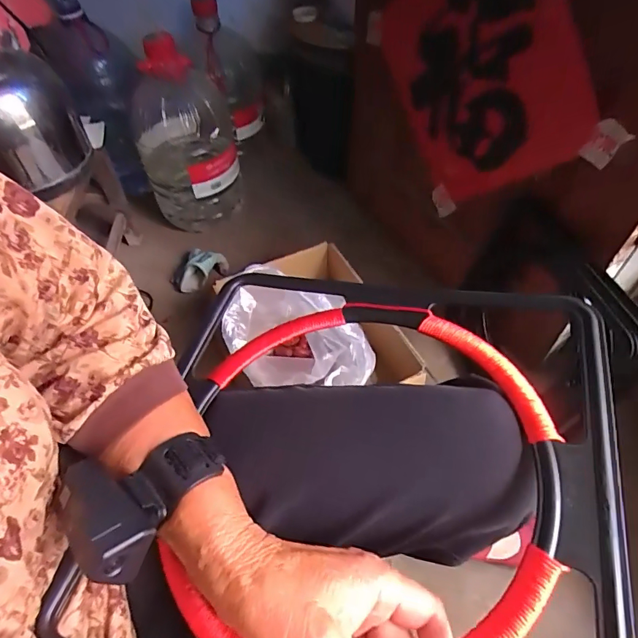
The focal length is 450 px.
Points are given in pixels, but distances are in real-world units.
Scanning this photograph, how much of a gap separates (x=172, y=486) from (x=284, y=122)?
1.348 metres

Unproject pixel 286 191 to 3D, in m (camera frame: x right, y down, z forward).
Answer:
(-0.102, -0.394, 1.387)

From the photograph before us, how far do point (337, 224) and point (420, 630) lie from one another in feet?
4.010

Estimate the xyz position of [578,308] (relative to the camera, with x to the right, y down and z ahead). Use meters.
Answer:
(0.201, -0.008, 0.348)

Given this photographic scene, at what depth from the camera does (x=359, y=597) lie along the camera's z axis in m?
0.243

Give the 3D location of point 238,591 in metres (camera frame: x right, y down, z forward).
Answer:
(-0.041, 0.139, 0.230)

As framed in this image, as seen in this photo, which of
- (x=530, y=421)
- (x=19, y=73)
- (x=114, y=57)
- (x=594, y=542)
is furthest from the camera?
(x=114, y=57)

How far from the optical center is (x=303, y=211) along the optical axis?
139.2 cm

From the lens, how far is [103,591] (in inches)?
11.32

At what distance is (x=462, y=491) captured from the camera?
0.284 m

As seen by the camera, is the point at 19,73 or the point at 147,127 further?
the point at 147,127

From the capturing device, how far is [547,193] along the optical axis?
28.85 inches

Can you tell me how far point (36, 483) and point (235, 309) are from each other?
1.566ft

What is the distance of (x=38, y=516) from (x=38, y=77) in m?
0.750

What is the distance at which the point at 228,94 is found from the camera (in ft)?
3.860

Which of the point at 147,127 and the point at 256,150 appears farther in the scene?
the point at 256,150

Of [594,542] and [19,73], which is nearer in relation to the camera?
[594,542]

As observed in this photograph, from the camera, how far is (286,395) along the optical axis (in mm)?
370

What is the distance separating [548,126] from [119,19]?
49.07 inches

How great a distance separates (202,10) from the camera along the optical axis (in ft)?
3.643

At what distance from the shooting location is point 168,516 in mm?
262

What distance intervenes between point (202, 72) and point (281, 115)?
27.8 cm

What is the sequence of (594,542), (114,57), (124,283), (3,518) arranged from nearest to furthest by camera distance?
(3,518) < (594,542) < (124,283) < (114,57)
